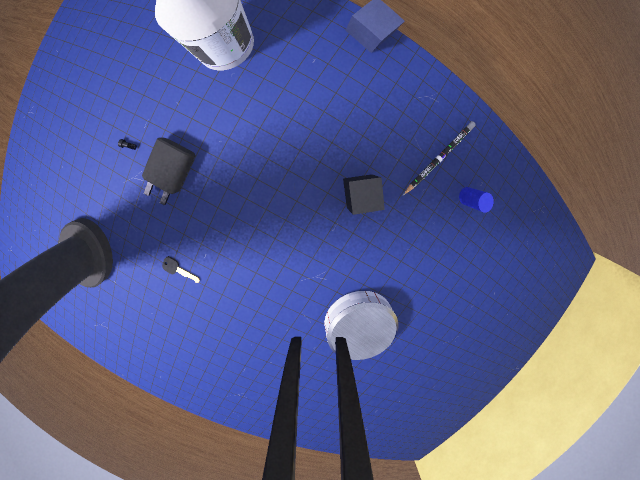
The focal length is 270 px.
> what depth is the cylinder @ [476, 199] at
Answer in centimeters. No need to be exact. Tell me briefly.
It's 26 centimetres away.
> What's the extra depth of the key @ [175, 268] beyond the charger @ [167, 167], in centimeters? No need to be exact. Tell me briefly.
6 centimetres more distance.
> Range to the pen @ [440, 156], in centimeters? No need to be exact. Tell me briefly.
27 centimetres.
